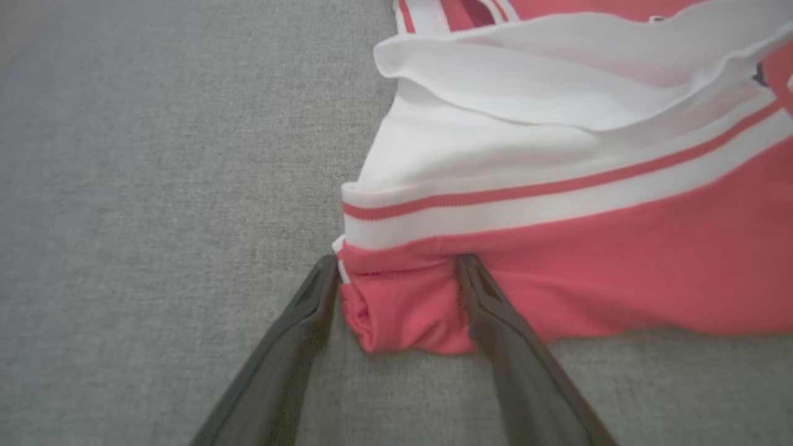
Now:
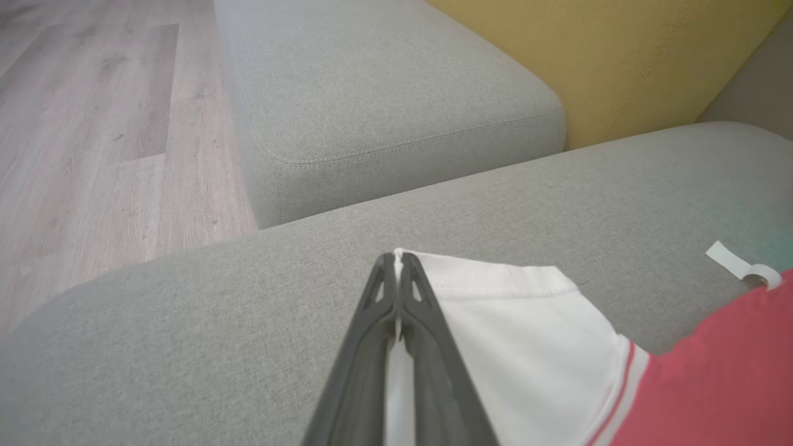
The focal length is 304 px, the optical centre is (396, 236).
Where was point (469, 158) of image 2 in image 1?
out of view
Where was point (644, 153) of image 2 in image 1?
out of view
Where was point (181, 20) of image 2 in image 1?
out of view
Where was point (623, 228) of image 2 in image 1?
out of view
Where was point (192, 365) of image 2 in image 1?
out of view
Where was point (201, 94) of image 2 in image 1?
out of view
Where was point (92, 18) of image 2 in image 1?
out of view
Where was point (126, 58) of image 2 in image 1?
out of view
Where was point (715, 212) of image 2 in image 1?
out of view
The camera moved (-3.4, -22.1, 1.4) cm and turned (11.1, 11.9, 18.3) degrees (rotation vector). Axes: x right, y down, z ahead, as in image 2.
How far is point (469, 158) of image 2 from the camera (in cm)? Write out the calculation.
Match in image 1: out of view, so can't triangulate
Depth by eye: about 48.0 cm
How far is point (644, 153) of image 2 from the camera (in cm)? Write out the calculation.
Match in image 1: out of view, so can't triangulate
Depth by eye: about 39.3 cm
